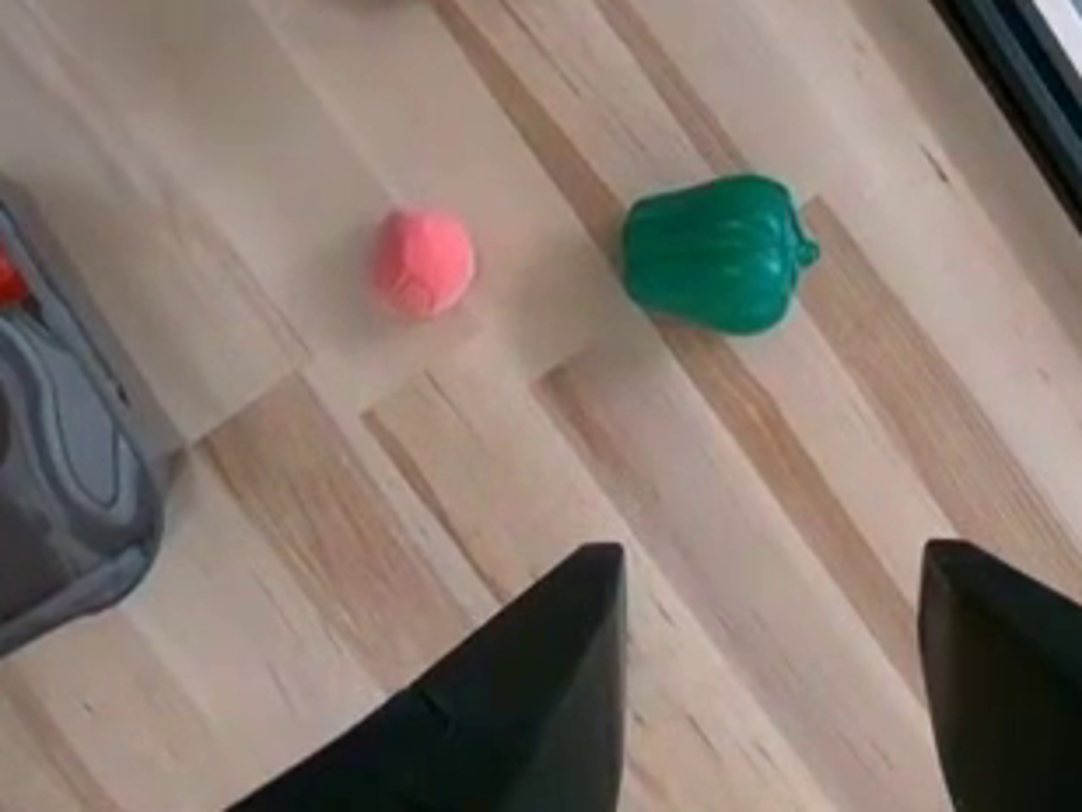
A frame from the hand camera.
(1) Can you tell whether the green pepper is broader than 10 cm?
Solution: No.
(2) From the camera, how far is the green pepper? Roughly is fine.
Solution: 33 cm.
